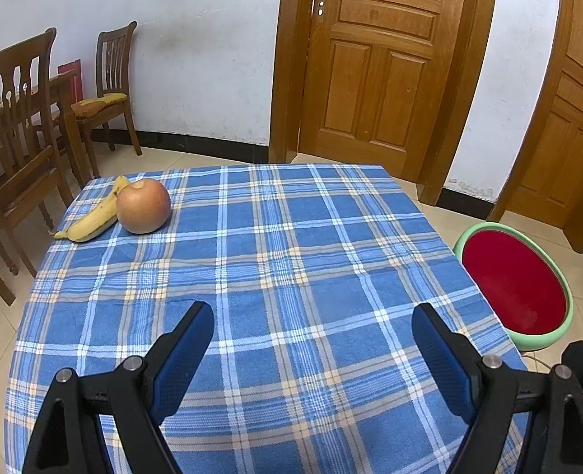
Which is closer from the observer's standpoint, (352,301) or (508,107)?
(352,301)

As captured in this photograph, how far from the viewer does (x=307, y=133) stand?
1.62 metres

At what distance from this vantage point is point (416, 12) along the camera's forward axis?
0.96 meters

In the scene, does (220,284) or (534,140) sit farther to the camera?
(534,140)

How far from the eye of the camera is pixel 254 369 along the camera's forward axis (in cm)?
21.4

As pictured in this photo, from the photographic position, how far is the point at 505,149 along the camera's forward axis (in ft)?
3.47

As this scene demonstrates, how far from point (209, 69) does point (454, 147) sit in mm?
1359

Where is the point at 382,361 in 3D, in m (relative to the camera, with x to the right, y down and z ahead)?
(0.079, 0.113, 0.223)

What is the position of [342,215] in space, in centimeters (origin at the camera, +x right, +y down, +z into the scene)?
(7.0, -3.0, 38.1)

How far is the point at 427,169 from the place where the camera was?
136.2cm

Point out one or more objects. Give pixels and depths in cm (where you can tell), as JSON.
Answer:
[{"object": "red bin", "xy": [515, 288]}, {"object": "banana", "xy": [93, 220], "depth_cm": 29.6}, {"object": "blue checked table", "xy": [300, 274], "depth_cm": 29.6}, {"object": "apple", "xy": [143, 206], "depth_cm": 29.1}]

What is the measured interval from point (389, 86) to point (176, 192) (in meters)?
1.35

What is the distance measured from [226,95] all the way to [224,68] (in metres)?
0.16

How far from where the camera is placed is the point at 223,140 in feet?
5.12

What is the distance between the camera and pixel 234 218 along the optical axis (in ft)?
1.18

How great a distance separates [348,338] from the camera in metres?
0.24

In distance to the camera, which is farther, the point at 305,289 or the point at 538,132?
the point at 538,132

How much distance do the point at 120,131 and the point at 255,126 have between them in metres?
1.11
